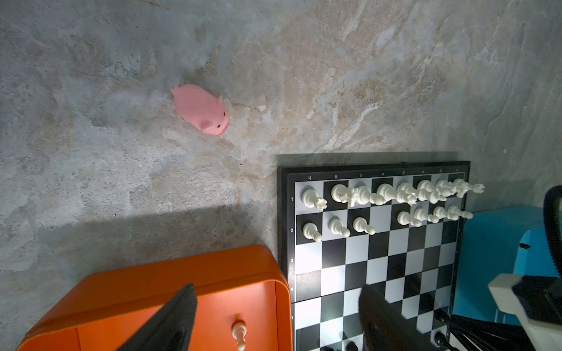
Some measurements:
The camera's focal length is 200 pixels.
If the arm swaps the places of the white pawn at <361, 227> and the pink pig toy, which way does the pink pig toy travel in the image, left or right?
Right
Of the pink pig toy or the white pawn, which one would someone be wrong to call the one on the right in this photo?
The pink pig toy
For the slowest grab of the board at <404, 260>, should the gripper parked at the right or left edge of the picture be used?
Left
